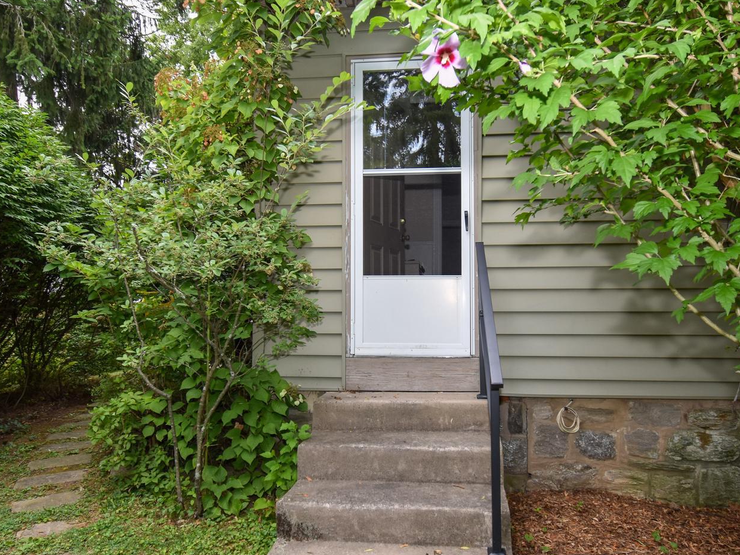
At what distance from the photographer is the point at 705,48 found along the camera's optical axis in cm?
167

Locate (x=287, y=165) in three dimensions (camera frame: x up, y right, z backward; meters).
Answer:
(0.60, -0.44, -3.03)

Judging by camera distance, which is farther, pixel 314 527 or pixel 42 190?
pixel 42 190

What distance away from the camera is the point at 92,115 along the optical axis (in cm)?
797

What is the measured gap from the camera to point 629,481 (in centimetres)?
293

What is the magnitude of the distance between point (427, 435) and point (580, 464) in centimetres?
95

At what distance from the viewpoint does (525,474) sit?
300cm

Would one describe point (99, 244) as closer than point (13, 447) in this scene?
Yes

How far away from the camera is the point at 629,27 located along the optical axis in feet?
6.24

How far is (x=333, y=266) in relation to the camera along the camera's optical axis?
123 inches

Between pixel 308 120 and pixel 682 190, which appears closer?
pixel 682 190

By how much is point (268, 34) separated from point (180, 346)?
1.79 m

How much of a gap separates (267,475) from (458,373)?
1134 millimetres

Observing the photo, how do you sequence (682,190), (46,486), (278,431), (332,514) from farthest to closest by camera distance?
(46,486) > (278,431) > (332,514) > (682,190)

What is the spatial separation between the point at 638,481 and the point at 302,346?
1.97 metres

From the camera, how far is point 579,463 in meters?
2.98

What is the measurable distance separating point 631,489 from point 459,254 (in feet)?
5.20

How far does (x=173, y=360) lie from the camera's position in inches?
108

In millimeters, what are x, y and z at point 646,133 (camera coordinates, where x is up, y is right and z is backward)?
(408, 787, -1569)

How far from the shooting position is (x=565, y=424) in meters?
3.00

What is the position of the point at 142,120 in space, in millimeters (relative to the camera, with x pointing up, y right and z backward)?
(825, -1194, -2985)

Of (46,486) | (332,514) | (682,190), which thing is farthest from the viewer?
(46,486)

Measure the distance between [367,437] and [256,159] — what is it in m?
1.61
